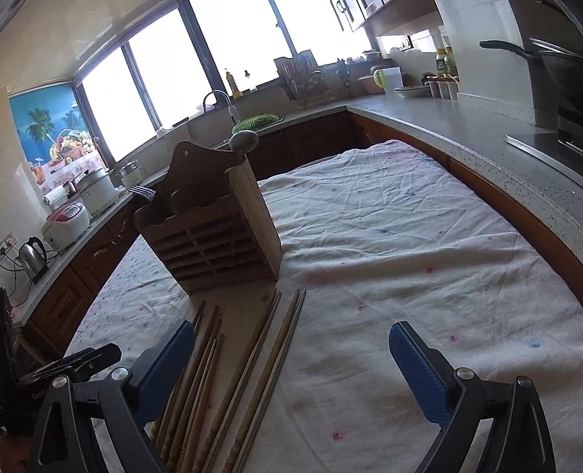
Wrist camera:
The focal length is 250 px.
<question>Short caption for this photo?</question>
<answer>Brown sticks and rack in a kitchen</answer>
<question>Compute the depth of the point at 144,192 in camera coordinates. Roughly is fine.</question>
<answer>I'd estimate 293 mm.</answer>
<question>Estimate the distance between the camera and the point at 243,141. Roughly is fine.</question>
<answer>266 mm from the camera.</answer>
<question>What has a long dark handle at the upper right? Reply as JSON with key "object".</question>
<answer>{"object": "pan"}</answer>
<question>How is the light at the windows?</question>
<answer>Very bright, overexposed</answer>
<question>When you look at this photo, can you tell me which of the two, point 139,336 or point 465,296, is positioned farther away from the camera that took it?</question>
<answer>The more distant is point 139,336.</answer>
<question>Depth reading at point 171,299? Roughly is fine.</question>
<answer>Somewhere near 324 mm.</answer>
